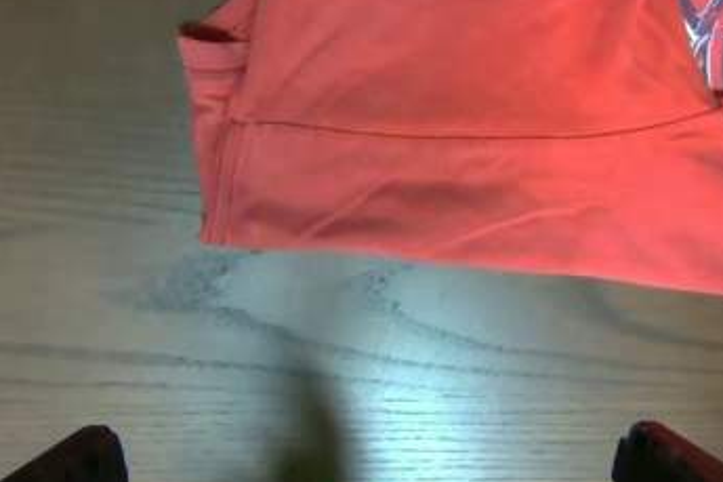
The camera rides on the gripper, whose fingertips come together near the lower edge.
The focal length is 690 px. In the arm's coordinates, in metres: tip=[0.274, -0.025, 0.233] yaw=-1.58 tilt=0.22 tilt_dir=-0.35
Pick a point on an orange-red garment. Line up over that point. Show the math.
Orange-red garment: at (604, 57)
Spot straight below the gripper: (332, 168)
Error right in the picture ~ 0.127 m
Error up in the picture ~ 0.052 m
Picture right, in the arm's axes = (cos(yaw), sin(yaw)) = (cos(-1.58), sin(-1.58)) = (-0.009, -1.000)
Picture up, in the arm's axes = (-sin(yaw), cos(yaw)) = (1.000, -0.009)
Move = error right * picture right + error up * picture up = 0.127 * (-0.009, -1.000) + 0.052 * (1.000, -0.009) = (0.051, -0.127) m
Goal = tip + move = (0.274, -0.025) + (0.051, -0.127) = (0.325, -0.152) m
Length of the move = sqrt(0.051**2 + (-0.127)**2) = 0.137 m
Lined up before the move (within 0.02 m)? 0.137 >= 0.02, so no
